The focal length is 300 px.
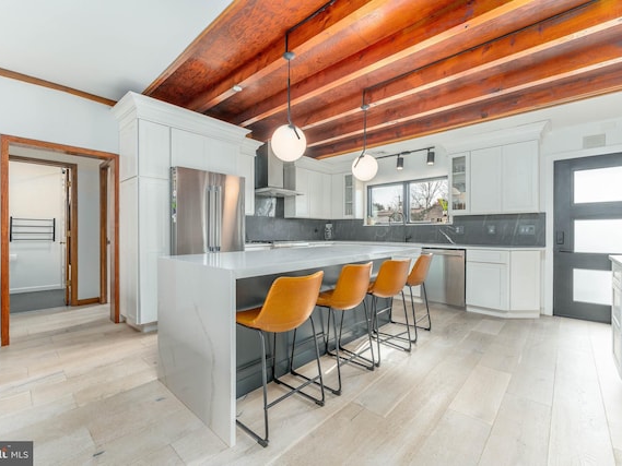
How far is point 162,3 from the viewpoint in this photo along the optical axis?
2.04m

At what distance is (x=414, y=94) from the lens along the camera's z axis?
3.43m

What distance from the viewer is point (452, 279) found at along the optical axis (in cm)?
431

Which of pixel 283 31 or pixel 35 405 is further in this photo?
pixel 283 31

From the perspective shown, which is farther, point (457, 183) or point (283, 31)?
point (457, 183)

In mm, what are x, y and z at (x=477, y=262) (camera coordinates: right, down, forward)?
(2237, 395, 4107)

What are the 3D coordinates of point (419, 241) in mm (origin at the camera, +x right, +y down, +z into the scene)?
(1855, 147, 5215)

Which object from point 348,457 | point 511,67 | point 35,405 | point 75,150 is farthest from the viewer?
point 75,150

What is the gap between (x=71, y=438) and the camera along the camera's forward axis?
158 centimetres

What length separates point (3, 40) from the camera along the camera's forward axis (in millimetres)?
2411

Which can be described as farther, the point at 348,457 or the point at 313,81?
the point at 313,81

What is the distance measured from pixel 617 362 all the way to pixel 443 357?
1186 mm

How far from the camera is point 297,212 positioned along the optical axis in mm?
5567

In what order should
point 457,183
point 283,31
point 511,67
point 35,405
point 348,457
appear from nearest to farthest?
point 348,457, point 35,405, point 283,31, point 511,67, point 457,183

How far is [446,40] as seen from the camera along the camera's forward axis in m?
2.40

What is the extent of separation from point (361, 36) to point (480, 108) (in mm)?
2074

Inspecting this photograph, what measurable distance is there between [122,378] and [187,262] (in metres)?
1.19

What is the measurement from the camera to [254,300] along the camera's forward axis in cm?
208

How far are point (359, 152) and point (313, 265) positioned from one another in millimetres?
3901

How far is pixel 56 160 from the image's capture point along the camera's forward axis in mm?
4344

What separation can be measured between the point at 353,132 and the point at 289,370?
3324 mm

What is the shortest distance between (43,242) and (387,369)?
6.68 metres

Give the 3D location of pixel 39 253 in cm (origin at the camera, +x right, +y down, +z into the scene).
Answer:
(-513, 39, 567)
